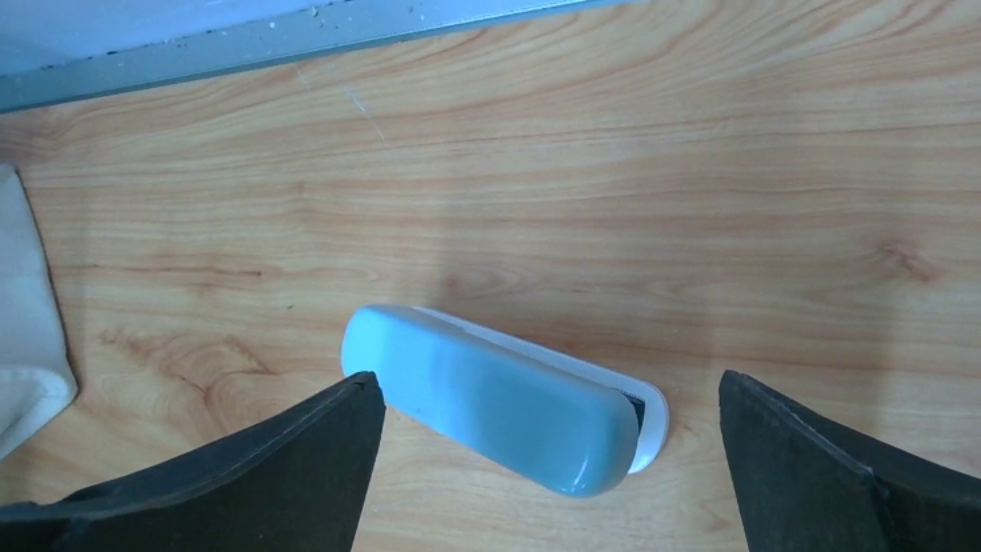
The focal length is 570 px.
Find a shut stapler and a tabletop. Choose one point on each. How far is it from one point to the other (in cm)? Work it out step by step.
Shut stapler: at (491, 400), depth ≈ 15.1 cm
Tabletop: at (791, 200), depth ≈ 17.1 cm
Gap across the image ≈ 10.5 cm
Depth gap = 17.1 − 15.1 = 2.0 cm
Distance = √(gap across the image² + depth gap²) = √(10.5² + 2.0²) = 10.7 cm
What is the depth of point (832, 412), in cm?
16.5
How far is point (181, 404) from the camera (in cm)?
27.5
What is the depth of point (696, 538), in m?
0.18
